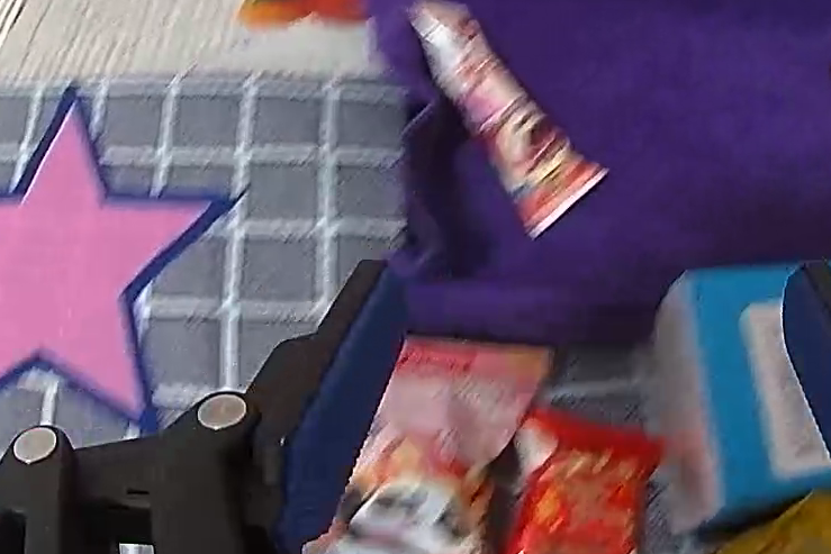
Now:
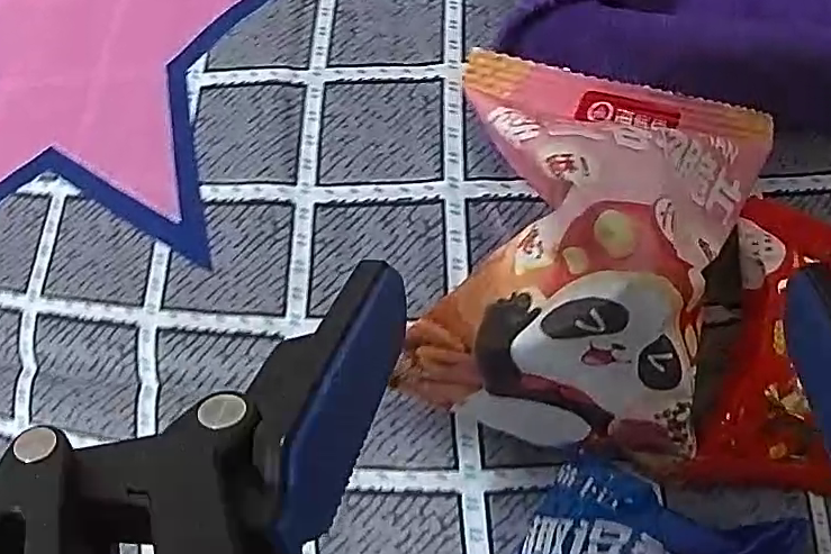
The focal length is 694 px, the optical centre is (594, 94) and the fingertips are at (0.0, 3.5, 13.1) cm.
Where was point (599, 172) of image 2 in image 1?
[404, 410]
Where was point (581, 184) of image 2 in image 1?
[391, 419]
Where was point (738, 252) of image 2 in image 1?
[516, 449]
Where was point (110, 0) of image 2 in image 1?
[70, 231]
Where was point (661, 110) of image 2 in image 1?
[459, 355]
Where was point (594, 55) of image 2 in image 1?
[415, 311]
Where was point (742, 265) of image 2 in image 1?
[520, 458]
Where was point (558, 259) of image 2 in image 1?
[385, 460]
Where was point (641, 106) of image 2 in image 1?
[444, 353]
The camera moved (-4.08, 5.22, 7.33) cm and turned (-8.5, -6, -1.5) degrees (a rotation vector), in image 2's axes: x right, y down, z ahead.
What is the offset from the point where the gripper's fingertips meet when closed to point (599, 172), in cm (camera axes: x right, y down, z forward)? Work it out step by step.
Same point in image 1: (404, 410)
Lens distortion: too large to triangulate
Estimated depth: about 14.1 cm
Right of the camera = (x - centre x) * depth / focal length = (599 - 594) * 14.1 / 694 = 0.1 cm
Down from the camera = (y - centre y) * depth / focal length = (172 - 94) * 14.1 / 694 = 1.6 cm
Offset = (right, down, depth) - fingertips = (0.1, 1.6, 14.1) - (0.0, 3.5, 13.1) = (0.1, -1.9, 1.0) cm
Between the fingers? no
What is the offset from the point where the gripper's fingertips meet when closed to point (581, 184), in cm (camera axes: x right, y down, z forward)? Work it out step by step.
Same point in image 1: (391, 419)
Lens distortion: too large to triangulate
Estimated depth: about 13.9 cm
Right of the camera = (x - centre x) * depth / focal length = (581 - 594) * 13.9 / 694 = -0.3 cm
Down from the camera = (y - centre y) * depth / focal length = (184 - 94) * 13.9 / 694 = 1.8 cm
Offset = (right, down, depth) - fingertips = (-0.3, 1.8, 13.9) - (0.0, 3.5, 13.1) = (-0.3, -1.7, 0.8) cm
Between the fingers? maybe
